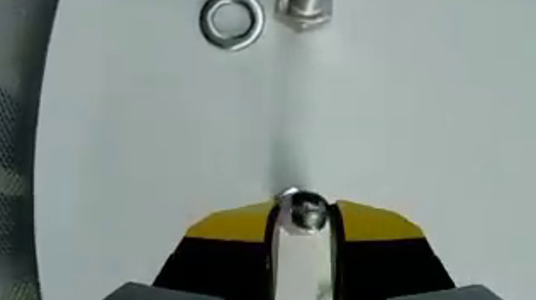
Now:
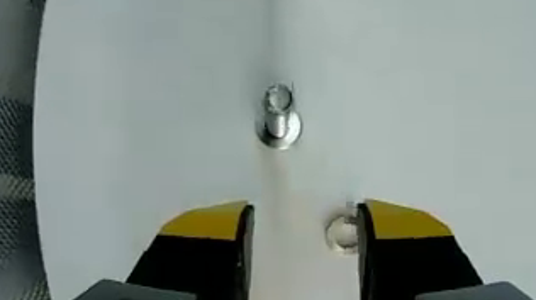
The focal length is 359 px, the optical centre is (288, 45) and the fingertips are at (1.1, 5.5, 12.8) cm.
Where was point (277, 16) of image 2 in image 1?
[291, 90]
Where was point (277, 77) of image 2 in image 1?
[289, 149]
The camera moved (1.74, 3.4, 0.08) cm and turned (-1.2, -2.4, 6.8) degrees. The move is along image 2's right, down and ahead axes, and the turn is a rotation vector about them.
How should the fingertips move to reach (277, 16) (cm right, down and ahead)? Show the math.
Same point in image 1: (291, 90)
Lens distortion: small
Without the rotation = (291, 90) rotated by (1.2, 2.4, -6.8) degrees = (311, 81)
Disparity in y = 81 - 16 = 65 px
Pixels from centre = 81 - 45 = 36 px
Depth = (focal length * move down - pixels from centre * move ahead) / disparity = (359 * 3.4 - 36 * 0.08) / 65 = (1220.6 - 2.88) / 65 = 1217.72 / 65 = 18.7 cm
Right of the camera = (x - centre x) * depth / focal length = (277 - 288) * 18.7 / 359 = -0.6 cm
Down from the camera = (y - centre y) * depth / focal length = (16 - 45) * 18.7 / 359 = -1.5 cm
Offset = (right, down, depth) - fingertips = (-0.6, -1.5, 18.7) - (1.1, 5.5, 12.8) = (-1.7, -7.0, 5.9) cm
Between the fingers? no
